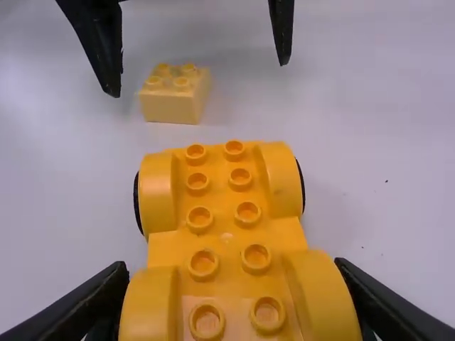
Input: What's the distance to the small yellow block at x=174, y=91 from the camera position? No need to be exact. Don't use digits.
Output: Six inches
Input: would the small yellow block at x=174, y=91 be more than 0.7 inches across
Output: Yes
